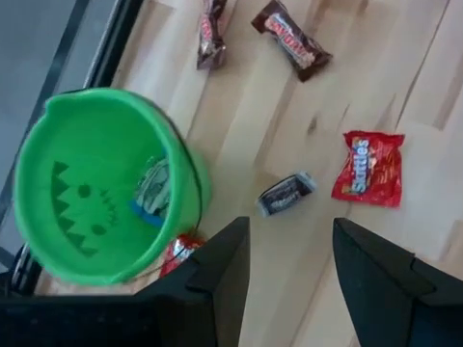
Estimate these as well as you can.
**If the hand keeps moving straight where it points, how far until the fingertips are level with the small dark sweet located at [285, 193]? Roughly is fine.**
I'd say 22 cm.

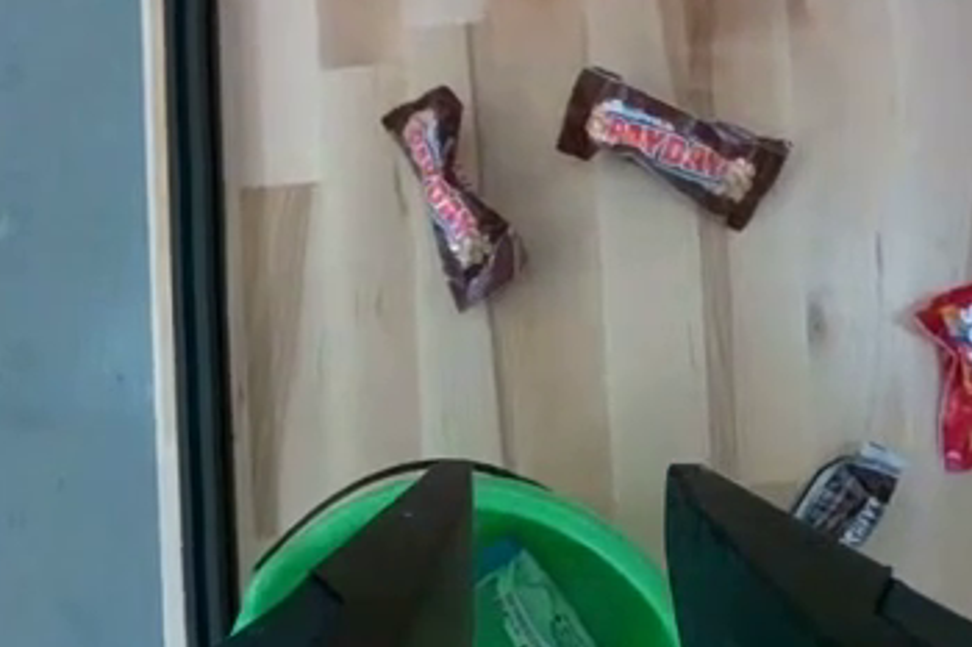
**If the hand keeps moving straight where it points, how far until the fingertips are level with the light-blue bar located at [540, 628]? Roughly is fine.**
I'd say 23 cm.

